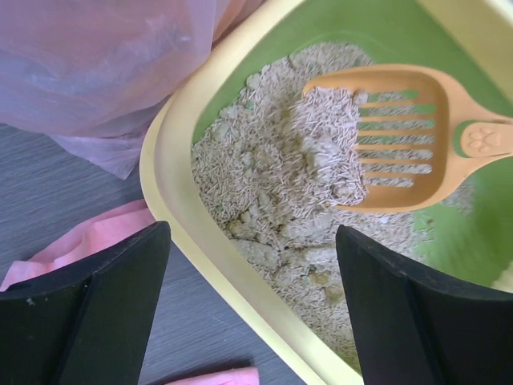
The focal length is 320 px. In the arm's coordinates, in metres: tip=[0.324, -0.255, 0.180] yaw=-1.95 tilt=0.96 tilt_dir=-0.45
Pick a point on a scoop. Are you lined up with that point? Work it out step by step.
Scoop: pixel (486, 131)
Where the gripper would land if lowered vertically: (238, 224)
Offset right in the picture ≈ 0.138 m
Offset up in the picture ≈ 0.056 m
Picture right, in the arm's axes = (cos(yaw), sin(yaw)) = (cos(-1.95), sin(-1.95)) = (-0.370, -0.929)
Picture up, in the arm's axes = (-sin(yaw), cos(yaw)) = (0.929, -0.370)
Move = offset right * picture right + offset up * picture up = 0.138 * (-0.370, -0.929) + 0.056 * (0.929, -0.370) = (0.001, -0.149) m
Goal = tip + move = (0.324, -0.255) + (0.001, -0.149) = (0.325, -0.404) m
Length of the move = sqrt(0.001^2 + (-0.149)^2) = 0.149 m
Lined up (within 0.02 m)? 0.149 >= 0.02, so no
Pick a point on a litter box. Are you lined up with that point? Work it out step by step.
Litter box: pixel (462, 38)
Where the gripper would land if lowered vertically: (238, 224)
Offset right in the picture ≈ 0.160 m
Offset up in the picture ≈ 0.139 m
Picture right, in the arm's axes = (cos(yaw), sin(yaw)) = (cos(-1.95), sin(-1.95)) = (-0.370, -0.929)
Picture up, in the arm's axes = (-sin(yaw), cos(yaw)) = (0.929, -0.370)
Move = offset right * picture right + offset up * picture up = 0.160 * (-0.370, -0.929) + 0.139 * (0.929, -0.370) = (0.070, -0.200) m
Goal = tip + move = (0.324, -0.255) + (0.070, -0.200) = (0.394, -0.455) m
Length of the move = sqrt(0.070^2 + (-0.200)^2) = 0.212 m
Lined up (within 0.02 m)? 0.212 >= 0.02, so no
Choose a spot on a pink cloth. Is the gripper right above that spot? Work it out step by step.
Pink cloth: pixel (107, 228)
Where the gripper would land if lowered vertically: (238, 224)
Offset right in the picture ≈ -0.114 m
Offset up in the picture ≈ -0.006 m
Picture right, in the arm's axes = (cos(yaw), sin(yaw)) = (cos(-1.95), sin(-1.95)) = (-0.370, -0.929)
Picture up, in the arm's axes = (-sin(yaw), cos(yaw)) = (0.929, -0.370)
Move = offset right * picture right + offset up * picture up = -0.114 * (-0.370, -0.929) + (-0.006) * (0.929, -0.370) = (0.037, 0.108) m
Goal = tip + move = (0.324, -0.255) + (0.037, 0.108) = (0.361, -0.147) m
Length of the move = sqrt(0.037^2 + 0.108^2) = 0.114 m
Lined up (within 0.02 m)? 0.114 >= 0.02, so no
